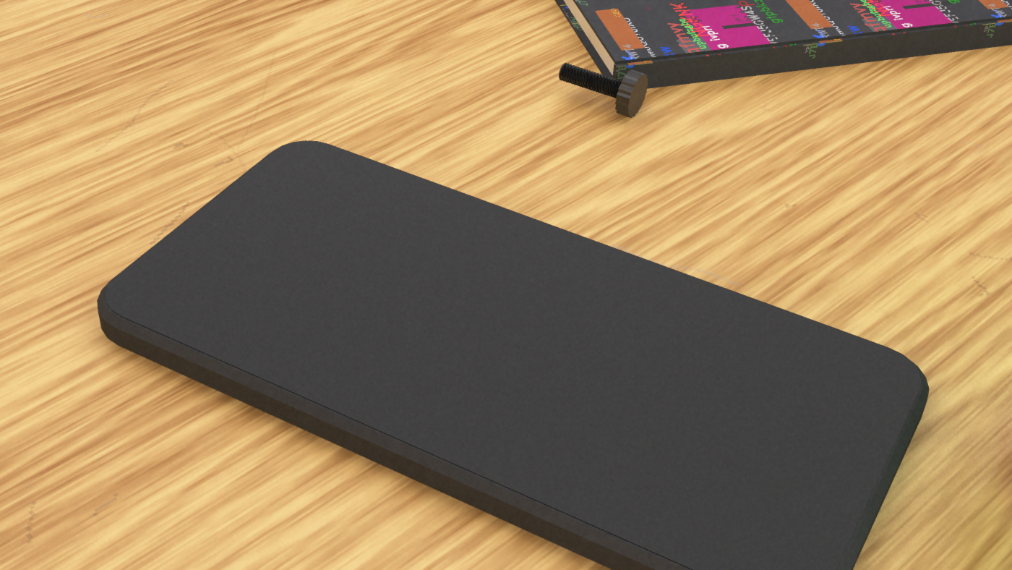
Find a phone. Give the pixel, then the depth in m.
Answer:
[526, 367], 0.274 m

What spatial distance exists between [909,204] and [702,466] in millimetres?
115

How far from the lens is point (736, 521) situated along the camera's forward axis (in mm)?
246

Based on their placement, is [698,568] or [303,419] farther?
[303,419]

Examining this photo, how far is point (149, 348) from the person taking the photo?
0.279 m

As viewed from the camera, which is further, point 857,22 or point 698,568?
point 857,22

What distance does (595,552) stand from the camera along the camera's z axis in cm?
24.4

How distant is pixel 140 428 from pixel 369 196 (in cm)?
7.9

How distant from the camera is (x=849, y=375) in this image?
0.277 meters

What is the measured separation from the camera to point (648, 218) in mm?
328

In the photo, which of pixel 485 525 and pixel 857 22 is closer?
pixel 485 525

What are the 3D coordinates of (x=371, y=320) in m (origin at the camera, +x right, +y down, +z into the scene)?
(-0.028, 0.007, 0.283)

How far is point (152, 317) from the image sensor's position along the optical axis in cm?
28.1

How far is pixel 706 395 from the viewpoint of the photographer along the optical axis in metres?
0.271

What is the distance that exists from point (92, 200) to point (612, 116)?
0.436 feet

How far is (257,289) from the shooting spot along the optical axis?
0.289 metres

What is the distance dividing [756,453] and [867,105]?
14.7cm

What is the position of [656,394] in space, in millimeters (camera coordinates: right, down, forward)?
(30, 21, 270)
